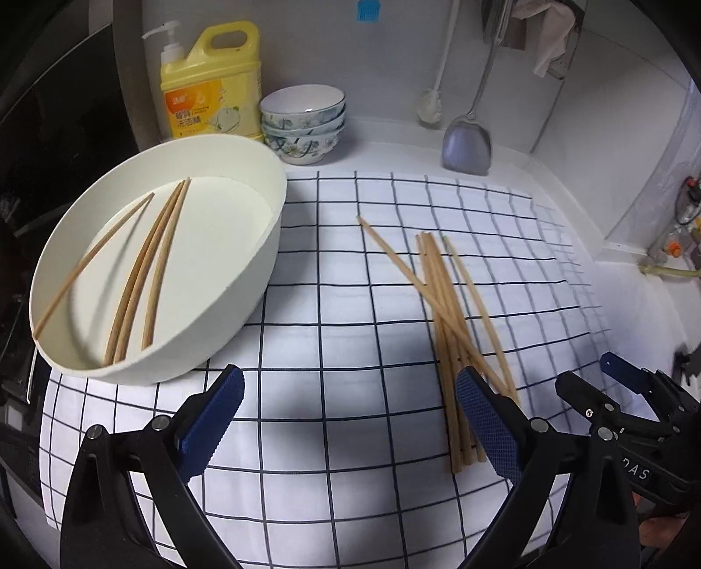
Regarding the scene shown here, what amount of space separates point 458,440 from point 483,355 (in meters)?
0.084

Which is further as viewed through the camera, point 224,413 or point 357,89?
point 357,89

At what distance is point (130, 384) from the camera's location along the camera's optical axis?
135 millimetres

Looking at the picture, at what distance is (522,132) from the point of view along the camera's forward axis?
40.5 cm

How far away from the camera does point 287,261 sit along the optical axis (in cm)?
25.1

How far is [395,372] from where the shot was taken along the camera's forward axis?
0.206 meters

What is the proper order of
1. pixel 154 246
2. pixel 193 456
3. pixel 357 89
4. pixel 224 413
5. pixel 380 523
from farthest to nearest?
pixel 357 89 > pixel 154 246 > pixel 380 523 > pixel 224 413 > pixel 193 456

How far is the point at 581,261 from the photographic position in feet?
1.057

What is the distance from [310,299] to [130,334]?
0.545ft

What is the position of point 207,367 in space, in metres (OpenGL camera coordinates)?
(-0.114, -0.060, -0.188)

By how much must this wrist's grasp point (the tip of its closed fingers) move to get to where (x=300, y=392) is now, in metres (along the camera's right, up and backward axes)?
(-0.037, -0.039, -0.057)

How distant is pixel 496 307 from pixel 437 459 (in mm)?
162

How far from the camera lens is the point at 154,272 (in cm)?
20.5

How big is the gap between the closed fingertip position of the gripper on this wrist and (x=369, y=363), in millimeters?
81

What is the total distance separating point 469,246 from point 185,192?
13.72 inches

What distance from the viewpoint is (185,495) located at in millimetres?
39

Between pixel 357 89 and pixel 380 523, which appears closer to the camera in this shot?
pixel 380 523

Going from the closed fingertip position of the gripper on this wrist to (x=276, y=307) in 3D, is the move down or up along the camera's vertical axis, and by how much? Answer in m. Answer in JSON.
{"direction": "up", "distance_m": 0.022}

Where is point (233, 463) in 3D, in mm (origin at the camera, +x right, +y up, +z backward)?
(-83, -122, -150)

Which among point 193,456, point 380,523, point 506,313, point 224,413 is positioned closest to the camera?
point 193,456

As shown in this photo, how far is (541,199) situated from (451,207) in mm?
267

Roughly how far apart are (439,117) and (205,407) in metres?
0.493

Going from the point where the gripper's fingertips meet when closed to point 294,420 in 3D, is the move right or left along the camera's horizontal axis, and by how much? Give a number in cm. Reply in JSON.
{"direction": "left", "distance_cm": 4.0}

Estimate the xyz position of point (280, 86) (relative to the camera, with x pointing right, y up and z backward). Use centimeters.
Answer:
(-10.9, 32.1, -31.7)

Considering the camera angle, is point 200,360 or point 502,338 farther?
point 502,338

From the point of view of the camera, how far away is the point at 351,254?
265 millimetres

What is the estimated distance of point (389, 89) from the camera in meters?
0.343
